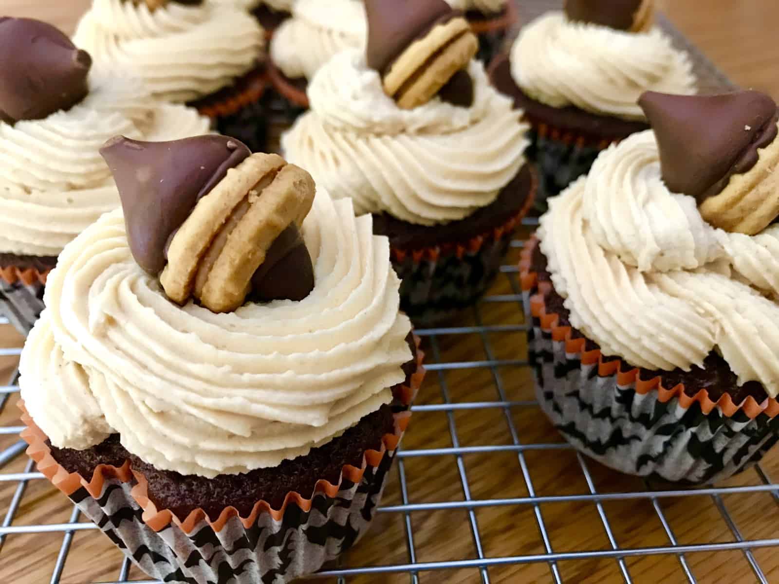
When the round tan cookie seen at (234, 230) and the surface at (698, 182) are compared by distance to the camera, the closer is the round tan cookie seen at (234, 230).
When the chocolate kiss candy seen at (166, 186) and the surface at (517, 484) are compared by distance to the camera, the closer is the chocolate kiss candy seen at (166, 186).
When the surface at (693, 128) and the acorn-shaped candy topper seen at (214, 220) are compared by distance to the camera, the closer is the acorn-shaped candy topper seen at (214, 220).
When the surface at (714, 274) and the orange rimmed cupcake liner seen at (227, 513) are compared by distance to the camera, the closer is the orange rimmed cupcake liner seen at (227, 513).
